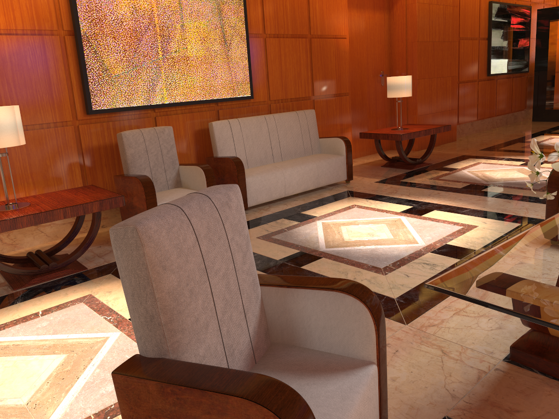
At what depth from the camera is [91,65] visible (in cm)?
448

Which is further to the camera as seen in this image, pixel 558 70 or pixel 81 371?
pixel 558 70

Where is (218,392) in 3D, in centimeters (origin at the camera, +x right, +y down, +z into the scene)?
(-14, 48, 115)

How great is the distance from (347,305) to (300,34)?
5252 mm

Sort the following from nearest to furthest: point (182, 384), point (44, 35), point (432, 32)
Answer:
point (182, 384) < point (44, 35) < point (432, 32)

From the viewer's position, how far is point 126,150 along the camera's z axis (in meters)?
4.40

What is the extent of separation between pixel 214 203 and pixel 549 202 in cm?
286

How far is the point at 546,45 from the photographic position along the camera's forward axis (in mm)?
10815

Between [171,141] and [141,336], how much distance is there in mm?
3506

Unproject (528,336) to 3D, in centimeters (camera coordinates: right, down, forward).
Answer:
(115, 67, 223)

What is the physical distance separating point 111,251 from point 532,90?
36.0 feet

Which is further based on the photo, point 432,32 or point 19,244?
point 432,32

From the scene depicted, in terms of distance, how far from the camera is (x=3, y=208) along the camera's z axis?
11.6 ft

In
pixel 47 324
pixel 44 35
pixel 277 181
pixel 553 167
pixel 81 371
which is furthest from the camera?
pixel 277 181

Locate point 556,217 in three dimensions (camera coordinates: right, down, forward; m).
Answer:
(1.49, 0.15, 2.60)

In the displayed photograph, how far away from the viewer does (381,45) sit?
8052 millimetres

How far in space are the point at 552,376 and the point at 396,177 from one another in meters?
4.34

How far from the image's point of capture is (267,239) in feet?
13.6

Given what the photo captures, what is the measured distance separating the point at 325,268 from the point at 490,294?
5.59 feet

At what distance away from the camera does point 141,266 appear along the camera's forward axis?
1308 millimetres

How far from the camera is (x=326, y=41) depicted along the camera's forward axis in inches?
260

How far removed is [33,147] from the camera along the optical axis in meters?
4.27

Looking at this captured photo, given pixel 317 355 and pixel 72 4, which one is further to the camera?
pixel 72 4
